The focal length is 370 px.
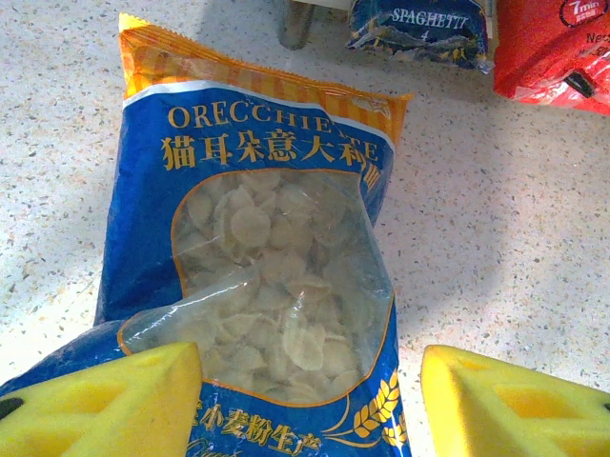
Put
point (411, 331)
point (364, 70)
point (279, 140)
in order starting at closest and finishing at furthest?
point (279, 140) → point (411, 331) → point (364, 70)

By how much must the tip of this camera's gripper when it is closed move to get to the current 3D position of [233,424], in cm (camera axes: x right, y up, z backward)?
(-3.2, -4.9, -6.3)

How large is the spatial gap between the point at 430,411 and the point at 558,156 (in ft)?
0.94

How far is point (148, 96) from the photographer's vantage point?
0.612 ft

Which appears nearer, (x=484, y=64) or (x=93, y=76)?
(x=484, y=64)

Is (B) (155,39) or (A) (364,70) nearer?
(B) (155,39)

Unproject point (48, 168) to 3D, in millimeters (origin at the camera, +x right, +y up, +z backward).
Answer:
(-157, 37, -225)

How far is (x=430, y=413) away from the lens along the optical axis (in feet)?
0.29

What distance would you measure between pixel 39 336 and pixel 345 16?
1.005 ft

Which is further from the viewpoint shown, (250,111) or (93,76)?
(93,76)

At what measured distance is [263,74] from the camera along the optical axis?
21.1 centimetres

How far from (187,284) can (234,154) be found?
7.0cm

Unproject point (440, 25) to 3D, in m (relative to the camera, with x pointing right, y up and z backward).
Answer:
(0.070, 0.104, -0.189)

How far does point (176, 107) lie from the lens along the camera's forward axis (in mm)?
186

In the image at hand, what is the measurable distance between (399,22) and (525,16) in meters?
0.08

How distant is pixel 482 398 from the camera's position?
64 millimetres

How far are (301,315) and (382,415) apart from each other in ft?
0.19

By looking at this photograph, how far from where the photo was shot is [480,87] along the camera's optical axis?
0.985 ft

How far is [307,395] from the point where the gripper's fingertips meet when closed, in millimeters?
85

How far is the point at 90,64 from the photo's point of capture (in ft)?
0.82

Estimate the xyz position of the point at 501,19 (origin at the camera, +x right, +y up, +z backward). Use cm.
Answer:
(11.9, 12.6, -22.1)

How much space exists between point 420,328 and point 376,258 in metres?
0.09

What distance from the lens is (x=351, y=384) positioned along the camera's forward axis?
0.572ft

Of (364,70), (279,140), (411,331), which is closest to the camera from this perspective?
(279,140)

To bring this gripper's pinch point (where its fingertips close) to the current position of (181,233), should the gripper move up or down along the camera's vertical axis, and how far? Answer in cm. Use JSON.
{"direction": "up", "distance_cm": 3.1}

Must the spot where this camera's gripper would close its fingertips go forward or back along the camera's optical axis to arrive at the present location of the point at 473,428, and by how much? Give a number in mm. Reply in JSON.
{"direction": "back", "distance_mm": 28}

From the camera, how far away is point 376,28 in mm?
187
